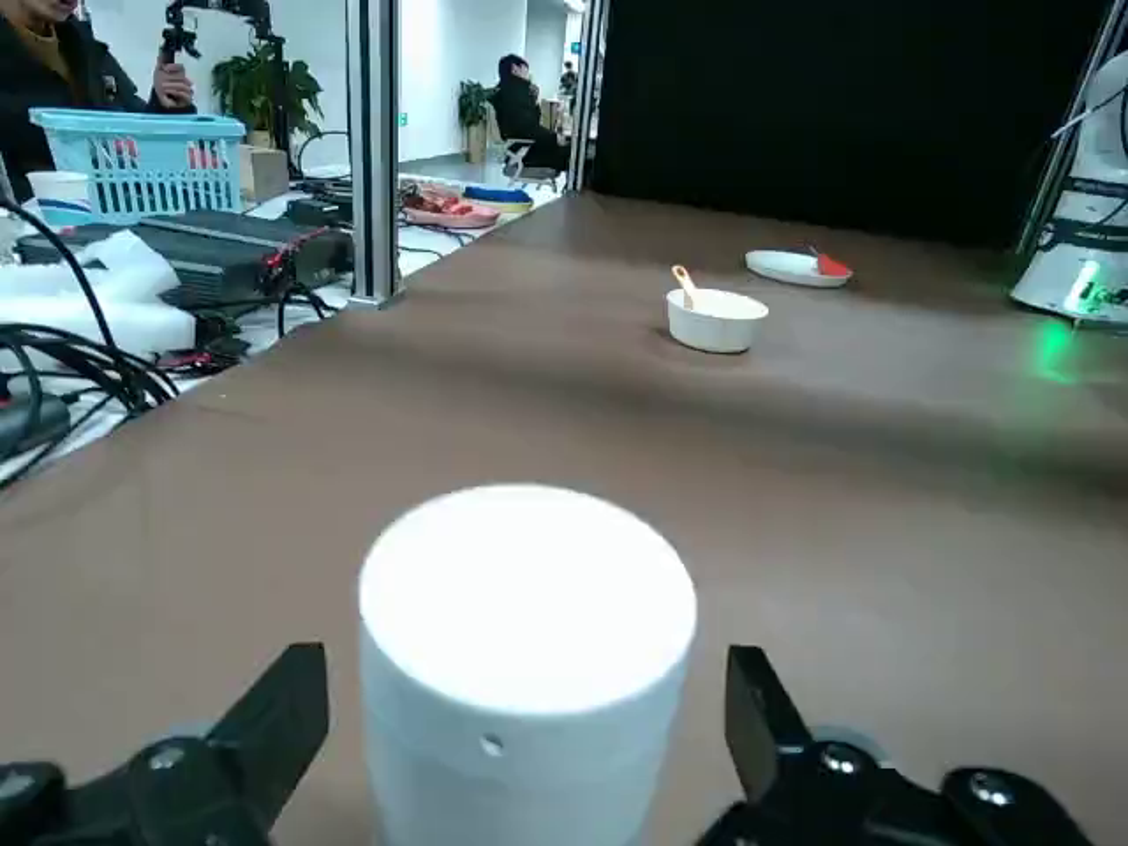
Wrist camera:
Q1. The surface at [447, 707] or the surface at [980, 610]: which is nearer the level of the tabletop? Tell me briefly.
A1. The surface at [980, 610] is lower.

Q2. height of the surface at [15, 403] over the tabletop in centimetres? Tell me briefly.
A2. Its height is 2.4cm.

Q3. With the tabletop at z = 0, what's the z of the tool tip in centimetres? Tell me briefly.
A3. The tips are 14.0cm up.

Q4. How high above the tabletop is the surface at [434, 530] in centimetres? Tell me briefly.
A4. Its height is 18.0cm.

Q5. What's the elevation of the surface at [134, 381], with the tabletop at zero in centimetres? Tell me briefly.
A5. It's 2.1cm up.

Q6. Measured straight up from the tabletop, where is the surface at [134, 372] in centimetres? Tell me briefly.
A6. It's 2.8cm up.

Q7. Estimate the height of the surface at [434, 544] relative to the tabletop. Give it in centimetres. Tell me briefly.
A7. Its height is 18.0cm.

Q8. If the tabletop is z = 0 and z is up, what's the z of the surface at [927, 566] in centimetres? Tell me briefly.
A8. Its height is 0.0cm.

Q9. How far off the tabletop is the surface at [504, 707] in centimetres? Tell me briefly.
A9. It's 17.8cm up.

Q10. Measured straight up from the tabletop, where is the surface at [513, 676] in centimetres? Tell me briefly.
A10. Its height is 17.9cm.

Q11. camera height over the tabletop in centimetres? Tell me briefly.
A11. It's 25.6cm up.

